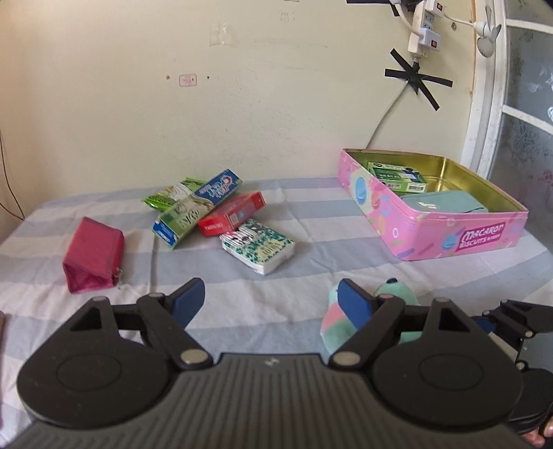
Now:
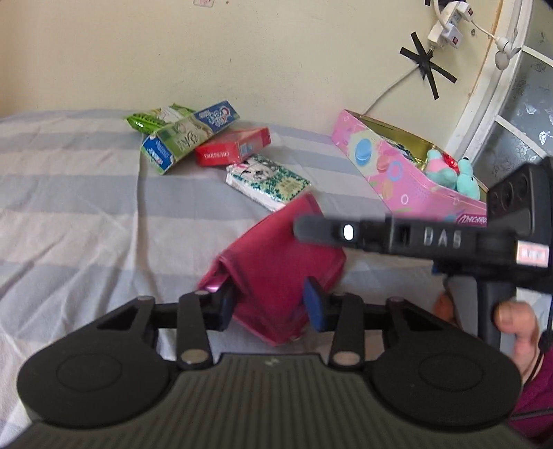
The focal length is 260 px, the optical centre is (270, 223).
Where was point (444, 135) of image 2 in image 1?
[457, 143]
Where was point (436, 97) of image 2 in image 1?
[437, 108]
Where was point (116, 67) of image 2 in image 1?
[130, 153]
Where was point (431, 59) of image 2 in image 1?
[419, 71]
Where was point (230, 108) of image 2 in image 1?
[231, 176]
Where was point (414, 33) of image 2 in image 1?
[393, 50]
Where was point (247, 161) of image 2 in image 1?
[238, 228]
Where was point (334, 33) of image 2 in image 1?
[314, 78]
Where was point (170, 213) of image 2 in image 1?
[176, 282]
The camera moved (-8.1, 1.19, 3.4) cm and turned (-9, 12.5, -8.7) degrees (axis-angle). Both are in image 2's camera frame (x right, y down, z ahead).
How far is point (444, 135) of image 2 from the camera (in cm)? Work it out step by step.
In image 1: (457, 143)
Lens distortion: too large to triangulate
Depth: about 62.0 cm
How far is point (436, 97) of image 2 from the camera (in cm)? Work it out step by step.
In image 1: (437, 108)
Lens distortion: too large to triangulate
Depth: about 52.4 cm
